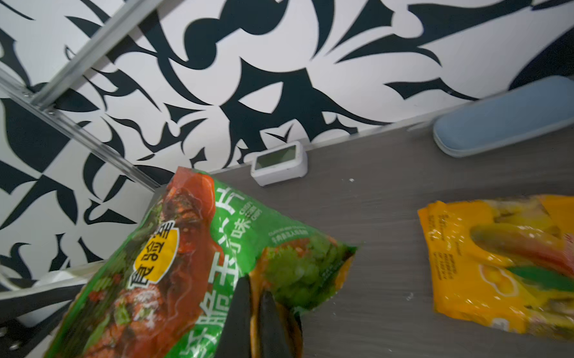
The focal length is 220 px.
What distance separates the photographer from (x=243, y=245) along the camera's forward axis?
96mm

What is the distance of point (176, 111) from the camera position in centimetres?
55.1

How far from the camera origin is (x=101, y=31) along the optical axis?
377 millimetres

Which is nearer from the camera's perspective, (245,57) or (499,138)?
(499,138)

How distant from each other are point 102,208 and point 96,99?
13.37 inches

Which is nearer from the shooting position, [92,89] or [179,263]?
[179,263]

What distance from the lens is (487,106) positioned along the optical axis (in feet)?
1.279

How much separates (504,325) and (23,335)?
1.554ft

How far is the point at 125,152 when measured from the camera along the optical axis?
0.701 meters

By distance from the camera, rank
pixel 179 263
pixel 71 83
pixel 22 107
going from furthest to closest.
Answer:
pixel 22 107, pixel 71 83, pixel 179 263

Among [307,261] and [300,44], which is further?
[300,44]

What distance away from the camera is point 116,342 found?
80 millimetres

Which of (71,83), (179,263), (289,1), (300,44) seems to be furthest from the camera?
(71,83)

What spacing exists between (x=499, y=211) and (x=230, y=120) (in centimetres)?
52.4

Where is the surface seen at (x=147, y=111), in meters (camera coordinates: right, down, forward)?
(-0.385, -0.174, 0.559)

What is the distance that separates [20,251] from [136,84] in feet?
1.631

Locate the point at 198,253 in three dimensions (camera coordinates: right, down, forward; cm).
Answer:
(-4.3, 3.4, 10.1)

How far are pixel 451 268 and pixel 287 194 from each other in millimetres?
313

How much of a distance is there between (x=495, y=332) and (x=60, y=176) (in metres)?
0.978

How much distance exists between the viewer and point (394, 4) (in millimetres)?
360

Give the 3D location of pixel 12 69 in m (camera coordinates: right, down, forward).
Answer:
(-0.694, -0.260, 0.477)

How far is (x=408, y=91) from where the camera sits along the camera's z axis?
46.6 centimetres

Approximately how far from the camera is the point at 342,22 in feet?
1.253
